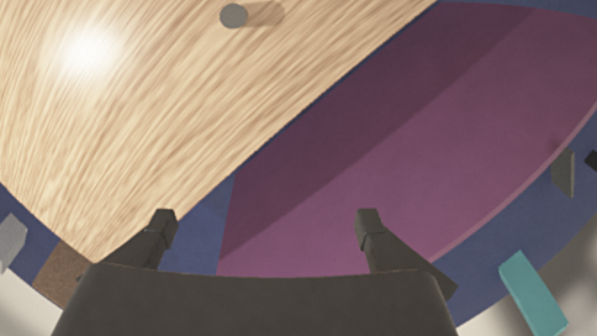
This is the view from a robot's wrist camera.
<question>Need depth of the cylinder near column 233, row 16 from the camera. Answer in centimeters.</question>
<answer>Approx. 29.3 cm</answer>
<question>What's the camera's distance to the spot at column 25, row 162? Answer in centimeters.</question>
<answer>Approx. 38.9 cm</answer>
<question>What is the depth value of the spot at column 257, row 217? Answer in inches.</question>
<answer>Approx. 39.4 in</answer>
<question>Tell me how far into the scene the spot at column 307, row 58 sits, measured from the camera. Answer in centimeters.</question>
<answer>Approx. 36.3 cm</answer>
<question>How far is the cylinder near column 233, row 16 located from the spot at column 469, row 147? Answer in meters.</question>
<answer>Approx. 0.530 m</answer>
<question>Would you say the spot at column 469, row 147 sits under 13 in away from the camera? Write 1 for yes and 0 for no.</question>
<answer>0</answer>
